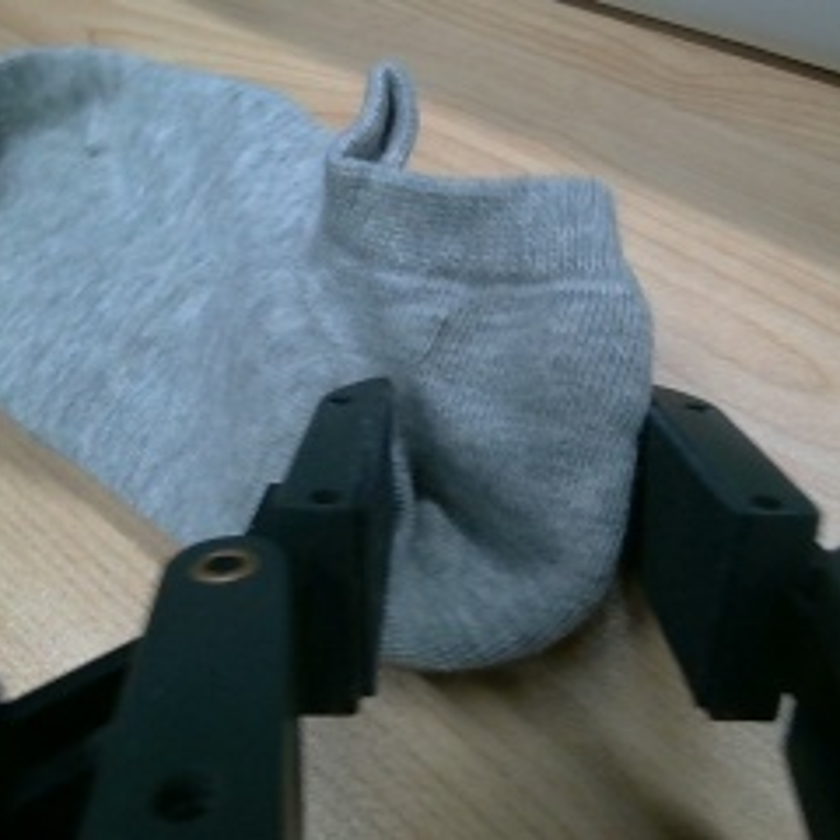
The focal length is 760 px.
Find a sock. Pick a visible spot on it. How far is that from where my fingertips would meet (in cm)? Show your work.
Where the fingertips would meet: at (506, 464), depth ≈ 11.2 cm
Sock: at (236, 264), depth ≈ 12.2 cm
Forward = object depth − fingertip depth = 12.2 − 11.2 = 1.0 cm
Right of the fingertips ≈ -4.3 cm
Down from the fingertips ≈ -3.1 cm
Distance = √(forward² + right² + down²) = √(1.0² + (-4.3)² + (-3.1)²) = 5.4 cm
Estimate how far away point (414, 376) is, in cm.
9.4
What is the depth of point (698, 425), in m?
0.08
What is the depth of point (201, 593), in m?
0.06
